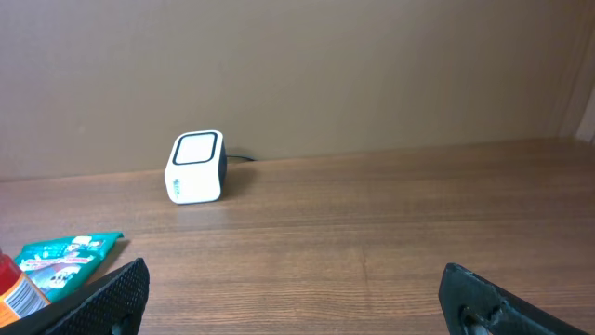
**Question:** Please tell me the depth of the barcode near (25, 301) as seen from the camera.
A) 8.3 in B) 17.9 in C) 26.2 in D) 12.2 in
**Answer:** A

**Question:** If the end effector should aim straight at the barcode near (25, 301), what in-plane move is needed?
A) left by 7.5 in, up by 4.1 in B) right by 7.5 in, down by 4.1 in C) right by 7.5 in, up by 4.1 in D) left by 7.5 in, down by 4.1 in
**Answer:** D

